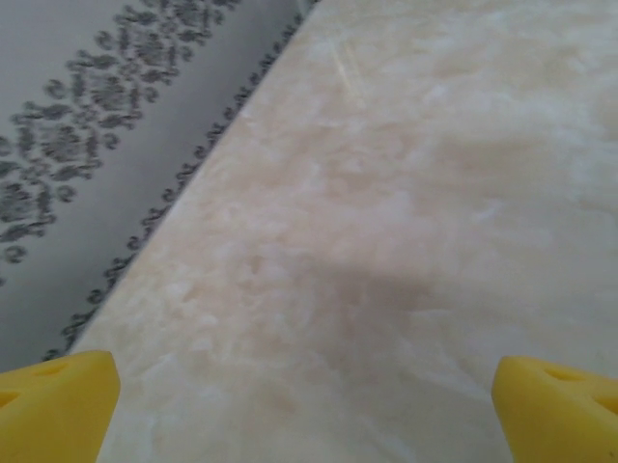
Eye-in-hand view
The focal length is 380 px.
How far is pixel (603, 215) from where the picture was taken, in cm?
17.2cm or so.
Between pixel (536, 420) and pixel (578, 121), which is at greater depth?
I think pixel (578, 121).
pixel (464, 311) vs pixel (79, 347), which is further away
Pixel (79, 347), it's more distant.
